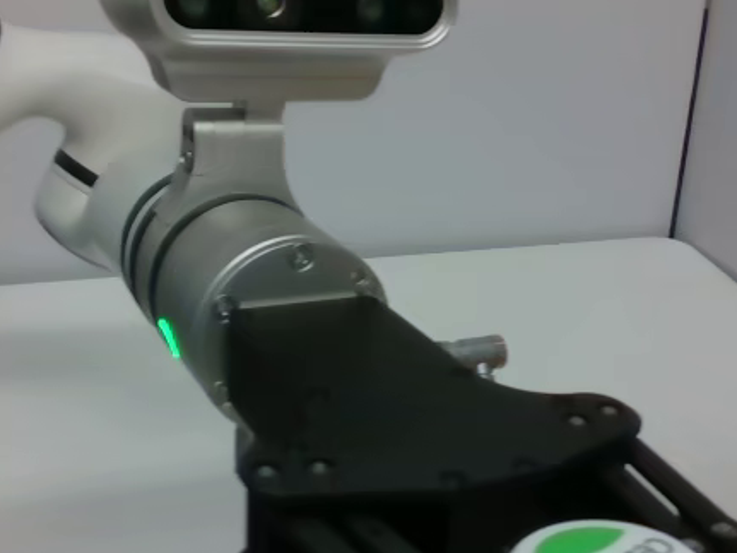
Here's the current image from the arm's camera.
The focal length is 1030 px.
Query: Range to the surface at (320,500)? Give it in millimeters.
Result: 186
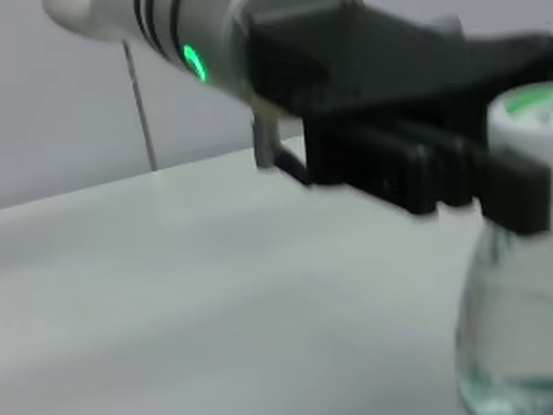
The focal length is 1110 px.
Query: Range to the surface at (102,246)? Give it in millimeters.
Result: 797
